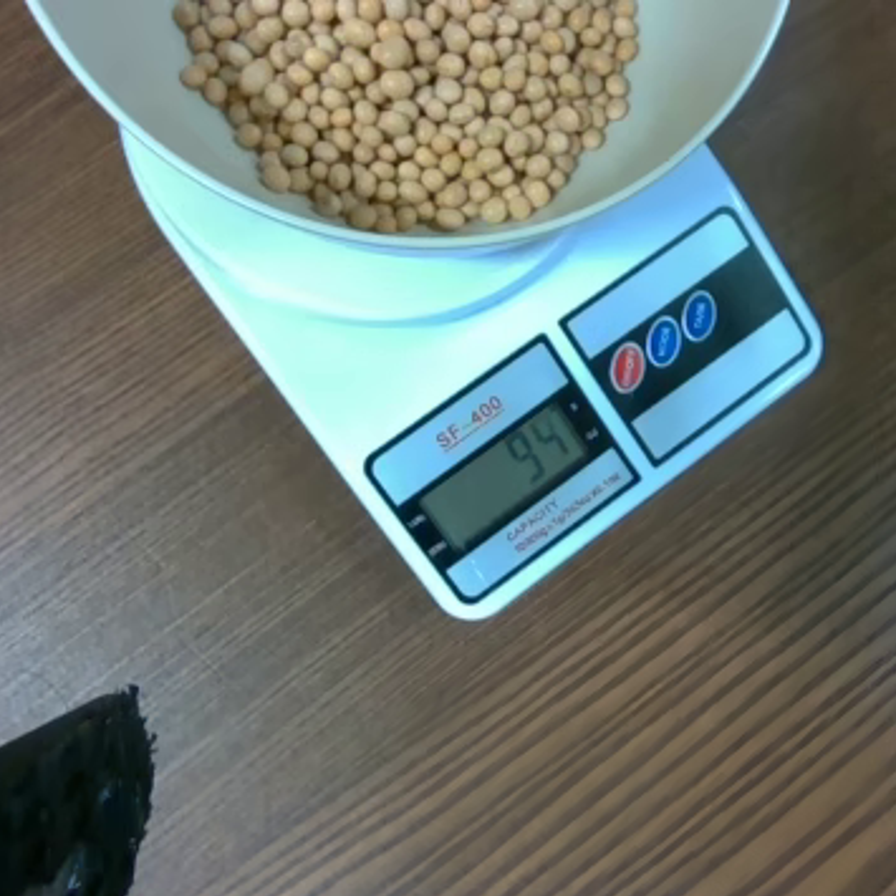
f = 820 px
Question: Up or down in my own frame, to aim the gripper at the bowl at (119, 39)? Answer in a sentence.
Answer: For pointing at the bowl at (119, 39), the required vertical shift in the gripper frame is up.

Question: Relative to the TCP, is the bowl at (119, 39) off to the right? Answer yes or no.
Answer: no

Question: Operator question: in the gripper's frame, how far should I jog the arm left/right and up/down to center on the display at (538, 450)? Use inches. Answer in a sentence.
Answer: The sideways and vertical offset from the gripper's axis to the display at (538, 450) is 0.1 inches to the left and 1.5 inches down.

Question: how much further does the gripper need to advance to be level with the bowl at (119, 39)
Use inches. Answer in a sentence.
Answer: Depth-wise, along the approach, the bowl at (119, 39) lies in front of the fingers by 5.4 inches.

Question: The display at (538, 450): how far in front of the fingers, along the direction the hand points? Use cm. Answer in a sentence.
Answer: Only counting the approach direction, the display at (538, 450) is forward of the fingertip plane by 15.7 centimetres.

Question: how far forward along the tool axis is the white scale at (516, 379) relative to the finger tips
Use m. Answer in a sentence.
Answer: Moving straight along its axis, the tool tip reaches the level of the white scale at (516, 379) after 0.163 metres.

